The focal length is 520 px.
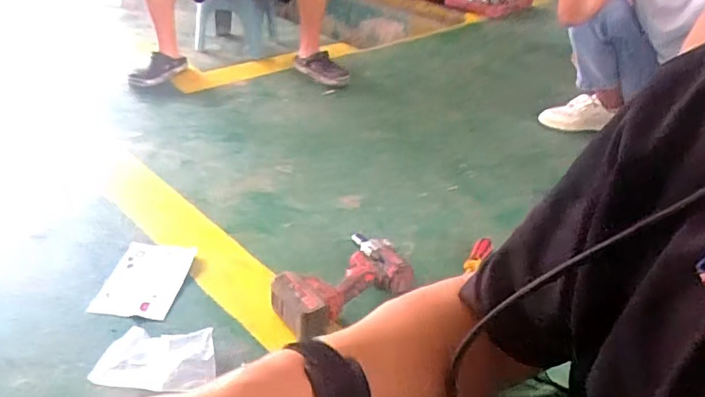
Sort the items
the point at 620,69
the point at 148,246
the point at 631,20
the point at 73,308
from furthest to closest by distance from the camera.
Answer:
the point at 620,69 > the point at 631,20 > the point at 148,246 > the point at 73,308

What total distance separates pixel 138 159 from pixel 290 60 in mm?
832

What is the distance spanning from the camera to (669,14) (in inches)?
49.24

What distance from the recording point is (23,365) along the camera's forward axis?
0.812 m

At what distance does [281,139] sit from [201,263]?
0.514m

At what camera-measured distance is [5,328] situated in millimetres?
866

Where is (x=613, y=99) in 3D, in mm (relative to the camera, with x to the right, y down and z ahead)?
(790, -299, 1577)

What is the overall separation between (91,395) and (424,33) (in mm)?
2097

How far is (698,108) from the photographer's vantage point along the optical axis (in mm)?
237

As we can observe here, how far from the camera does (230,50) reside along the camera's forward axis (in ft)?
6.789

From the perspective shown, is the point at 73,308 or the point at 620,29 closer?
the point at 73,308

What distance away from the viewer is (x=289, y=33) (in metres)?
2.172

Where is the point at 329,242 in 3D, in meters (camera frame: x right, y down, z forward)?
(-0.050, 0.094, 1.117)

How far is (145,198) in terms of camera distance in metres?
1.155

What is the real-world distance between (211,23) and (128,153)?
2.733ft

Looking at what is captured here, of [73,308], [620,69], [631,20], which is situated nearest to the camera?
[73,308]

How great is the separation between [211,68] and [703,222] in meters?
1.785

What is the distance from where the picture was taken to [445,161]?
4.733ft

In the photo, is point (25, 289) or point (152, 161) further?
point (152, 161)

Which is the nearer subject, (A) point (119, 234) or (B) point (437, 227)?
(A) point (119, 234)

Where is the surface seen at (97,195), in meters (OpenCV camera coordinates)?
(-0.559, -0.007, 1.143)

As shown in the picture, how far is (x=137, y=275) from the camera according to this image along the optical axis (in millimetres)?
986

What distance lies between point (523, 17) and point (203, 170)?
6.641ft
